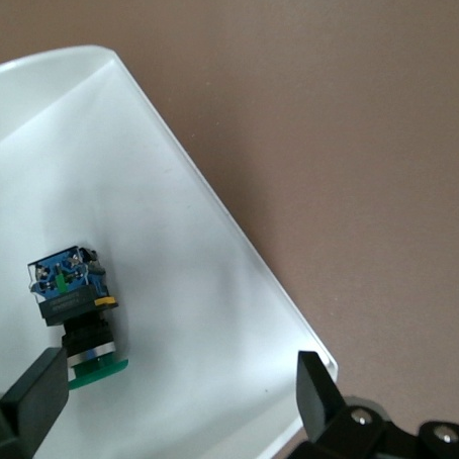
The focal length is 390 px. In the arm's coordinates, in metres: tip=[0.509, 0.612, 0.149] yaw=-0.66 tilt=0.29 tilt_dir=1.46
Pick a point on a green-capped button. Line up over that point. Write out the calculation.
Green-capped button: at (75, 312)
Going straight down, the gripper lands at: (212, 331)
Offset right in the picture ≈ -0.075 m
Offset up in the picture ≈ 0.014 m
Picture right, in the arm's axes = (cos(yaw), sin(yaw)) = (cos(-0.66), sin(-0.66)) = (0.790, -0.613)
Picture up, in the arm's axes = (-sin(yaw), cos(yaw)) = (0.613, 0.790)
Move = offset right × picture right + offset up × picture up = -0.075 × (0.790, -0.613) + 0.014 × (0.613, 0.790) = (-0.051, 0.057) m
Target = tip + move = (0.509, 0.612) + (-0.051, 0.057) = (0.458, 0.669) m
Distance to move = √((-0.051)² + 0.057²) = 0.076 m
Already lined up (within 0.02 m)? 0.076 ≥ 0.02, so no
